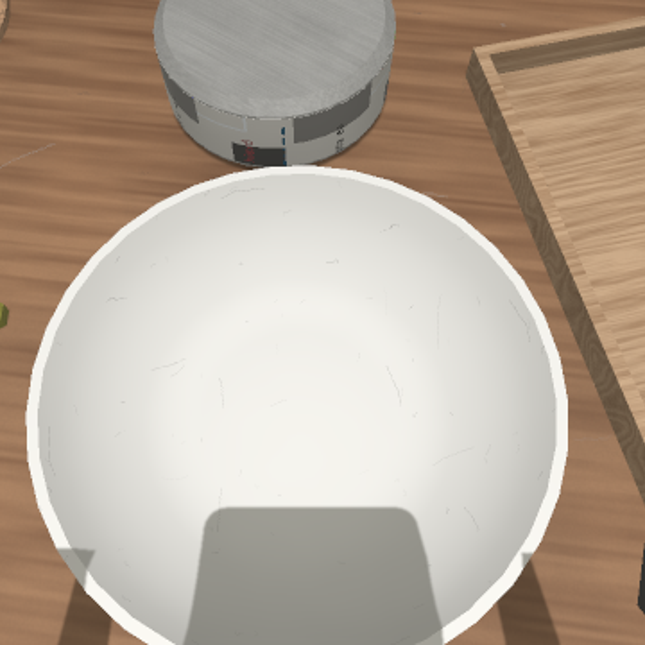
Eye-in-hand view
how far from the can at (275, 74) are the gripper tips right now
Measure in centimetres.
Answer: 17.6 cm.
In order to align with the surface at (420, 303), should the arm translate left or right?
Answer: Right.
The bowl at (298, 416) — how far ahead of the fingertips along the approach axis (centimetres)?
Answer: 11.4 cm.
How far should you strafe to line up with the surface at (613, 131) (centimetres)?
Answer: Right: 11.7 cm.
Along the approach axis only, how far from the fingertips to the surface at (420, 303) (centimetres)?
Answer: 12.5 cm.
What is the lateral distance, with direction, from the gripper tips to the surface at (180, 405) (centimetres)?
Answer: Left: 3.6 cm.
